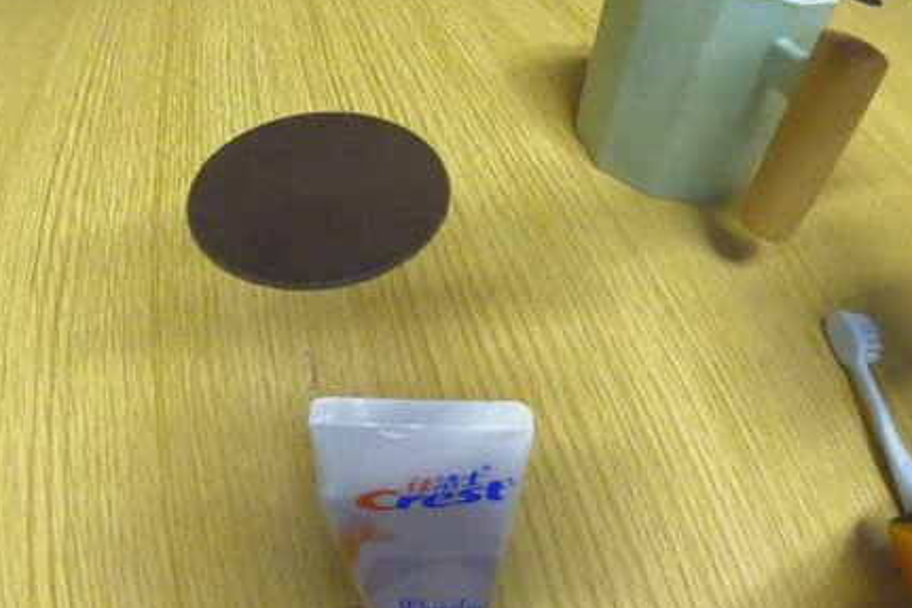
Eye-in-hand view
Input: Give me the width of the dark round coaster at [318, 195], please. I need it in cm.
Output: 10.0 cm
